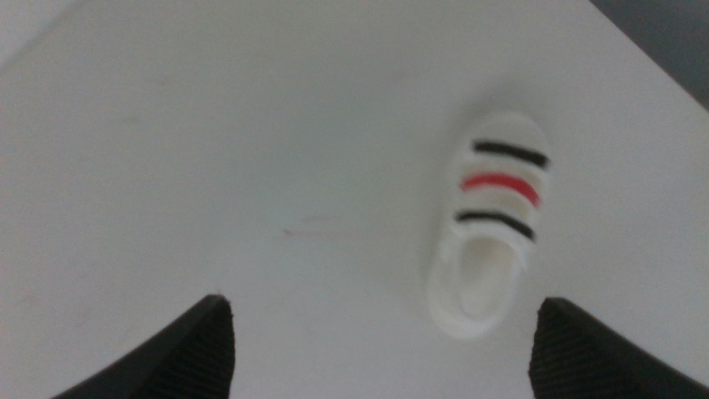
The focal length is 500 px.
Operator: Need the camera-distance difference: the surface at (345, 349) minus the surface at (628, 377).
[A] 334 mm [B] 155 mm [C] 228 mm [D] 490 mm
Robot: [C]
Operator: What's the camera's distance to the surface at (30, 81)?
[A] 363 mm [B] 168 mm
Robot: [A]
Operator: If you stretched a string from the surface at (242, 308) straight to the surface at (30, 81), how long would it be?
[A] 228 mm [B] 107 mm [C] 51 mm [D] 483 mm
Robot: [A]
